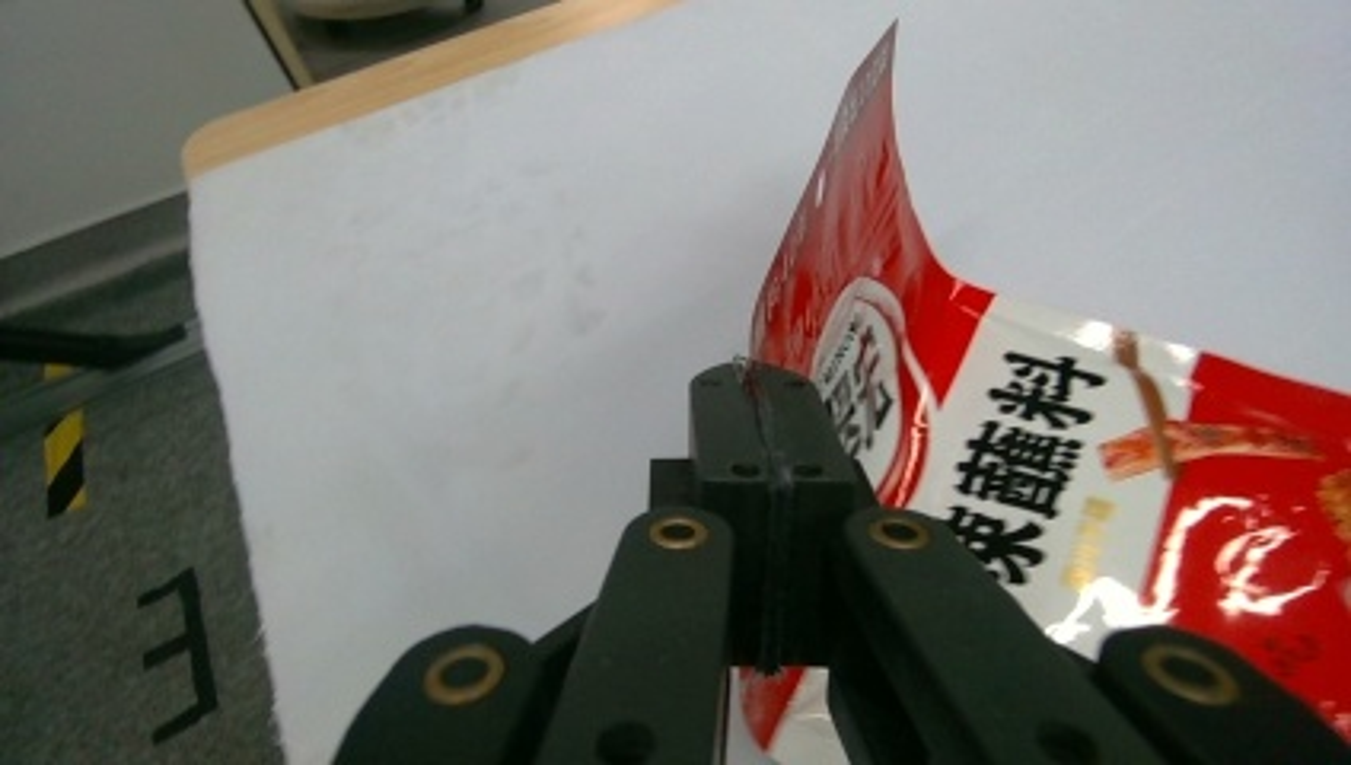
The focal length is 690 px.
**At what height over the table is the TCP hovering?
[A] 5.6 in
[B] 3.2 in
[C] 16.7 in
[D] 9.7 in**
[B]

